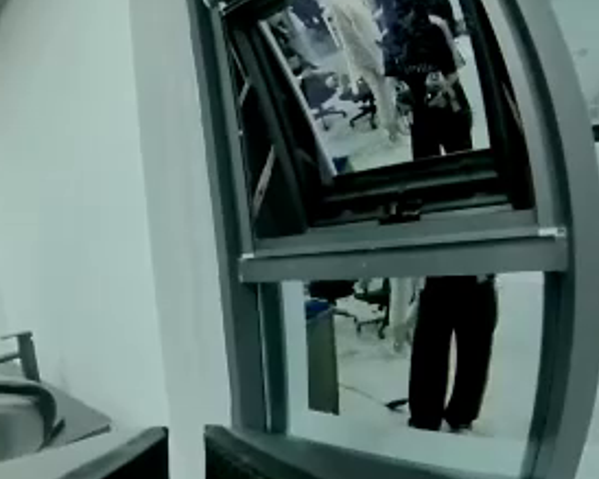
For this image, determine the depth of the point at (60, 147). In millimeters, please.
843 millimetres
Is the separation between the rail near (401, 254) and the camera under 1600 millimetres?
yes
In terms of depth, which comes first from the camera: the point at (18, 224) or the point at (110, 302)?
the point at (110, 302)
